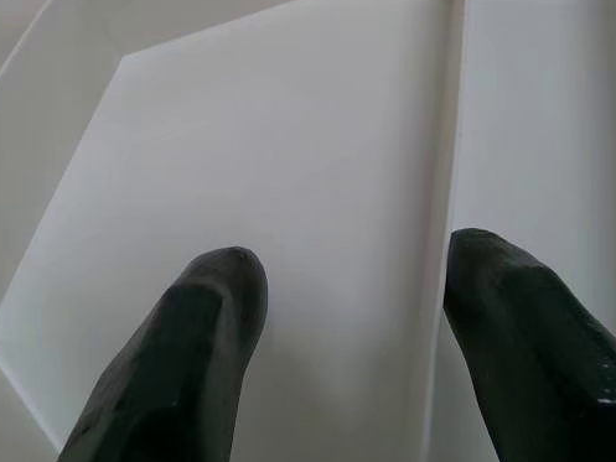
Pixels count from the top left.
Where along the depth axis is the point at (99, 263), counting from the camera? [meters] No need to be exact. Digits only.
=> 0.14
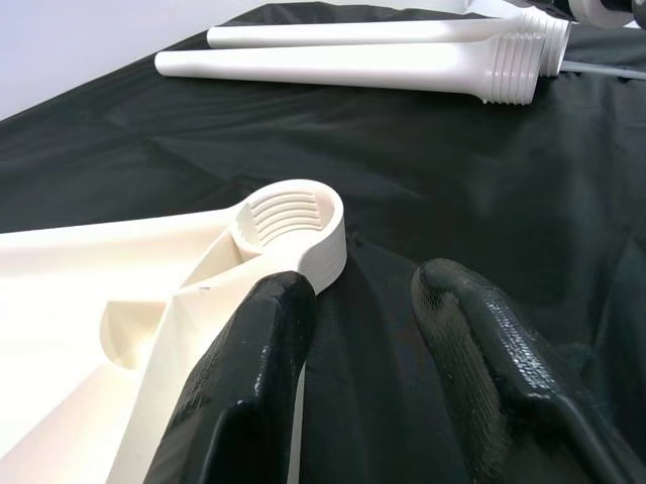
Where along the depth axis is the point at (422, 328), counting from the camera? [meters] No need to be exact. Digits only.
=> 0.10
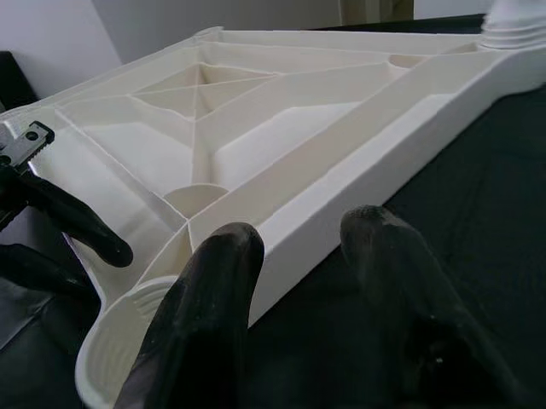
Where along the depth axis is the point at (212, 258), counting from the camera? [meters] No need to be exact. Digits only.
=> 0.07
